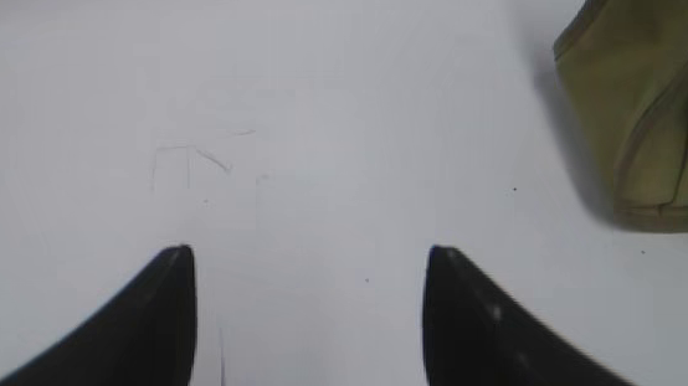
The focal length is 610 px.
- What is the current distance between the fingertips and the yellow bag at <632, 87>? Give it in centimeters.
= 34.9
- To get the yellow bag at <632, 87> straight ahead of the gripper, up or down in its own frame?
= down
